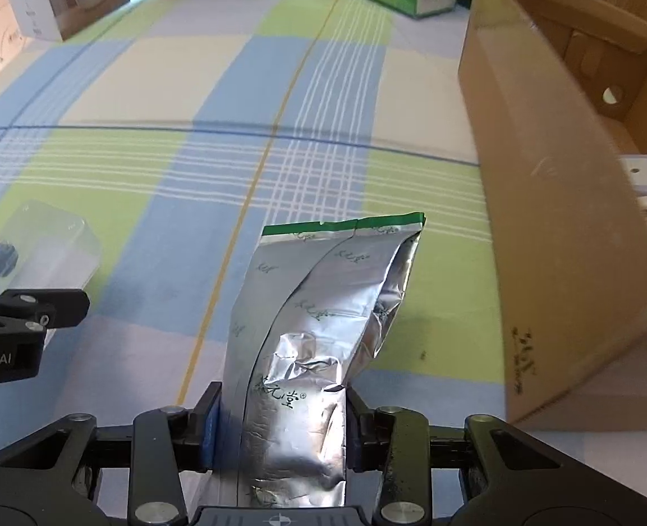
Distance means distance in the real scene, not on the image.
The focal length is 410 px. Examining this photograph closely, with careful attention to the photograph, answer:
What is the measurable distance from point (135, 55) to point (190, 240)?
292 millimetres

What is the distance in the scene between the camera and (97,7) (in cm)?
45.5

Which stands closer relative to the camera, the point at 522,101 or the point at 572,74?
the point at 522,101

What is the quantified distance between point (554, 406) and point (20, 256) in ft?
0.847

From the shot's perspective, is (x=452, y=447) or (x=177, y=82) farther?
(x=177, y=82)

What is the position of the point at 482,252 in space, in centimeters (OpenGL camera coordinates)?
(10.4, 0.8, -26.1)

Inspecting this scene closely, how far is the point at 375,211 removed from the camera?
27.6cm

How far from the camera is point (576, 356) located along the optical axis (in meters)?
0.141

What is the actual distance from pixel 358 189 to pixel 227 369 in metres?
0.199

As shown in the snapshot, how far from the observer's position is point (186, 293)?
233 millimetres

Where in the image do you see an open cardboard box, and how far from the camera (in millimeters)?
(555, 195), 173 millimeters

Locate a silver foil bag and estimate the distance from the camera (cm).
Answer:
(313,328), 10.9 cm

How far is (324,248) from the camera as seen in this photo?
14.3cm

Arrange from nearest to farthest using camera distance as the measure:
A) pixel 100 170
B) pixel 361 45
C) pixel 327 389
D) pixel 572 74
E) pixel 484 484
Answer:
pixel 484 484
pixel 327 389
pixel 100 170
pixel 572 74
pixel 361 45

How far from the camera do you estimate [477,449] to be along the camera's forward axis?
0.246 ft

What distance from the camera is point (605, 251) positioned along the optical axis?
128 millimetres

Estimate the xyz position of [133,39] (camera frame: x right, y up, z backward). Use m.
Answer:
(-0.222, 0.278, -0.423)

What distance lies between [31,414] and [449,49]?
50.8cm

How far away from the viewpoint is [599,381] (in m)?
0.129
